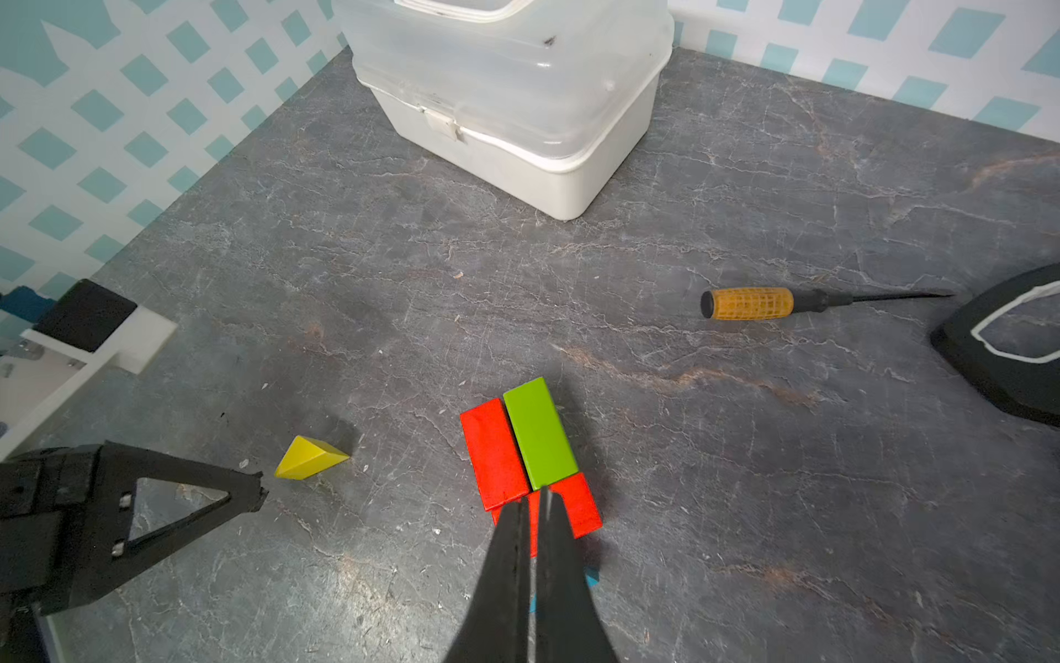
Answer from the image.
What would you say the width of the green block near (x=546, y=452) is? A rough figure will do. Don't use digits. Three centimetres.
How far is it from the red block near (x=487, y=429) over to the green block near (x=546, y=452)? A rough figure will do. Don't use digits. Four centimetres.
